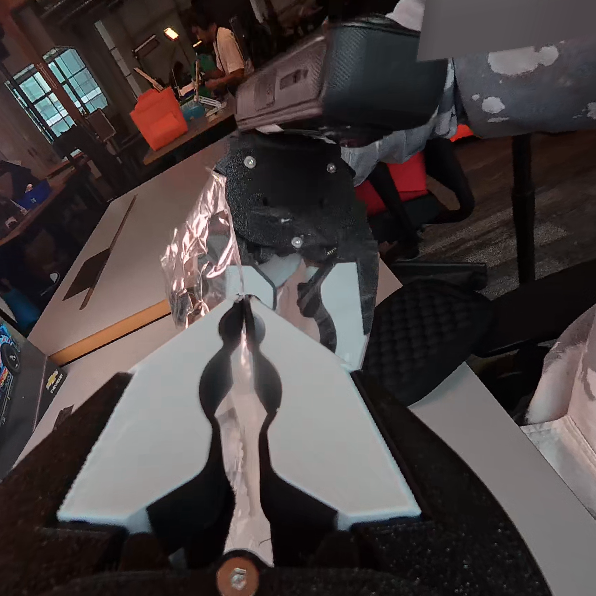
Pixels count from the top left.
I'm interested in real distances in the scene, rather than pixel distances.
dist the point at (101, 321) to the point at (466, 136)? I get 222.7 cm.
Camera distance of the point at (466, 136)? Estimated at 230.2 cm.
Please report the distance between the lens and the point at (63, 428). The camera is 7.2 cm from the point at (63, 428).
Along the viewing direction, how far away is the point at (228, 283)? The depth is 18.1 cm.
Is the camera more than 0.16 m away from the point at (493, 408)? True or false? true
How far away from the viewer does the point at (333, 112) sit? 12.1 cm or so.
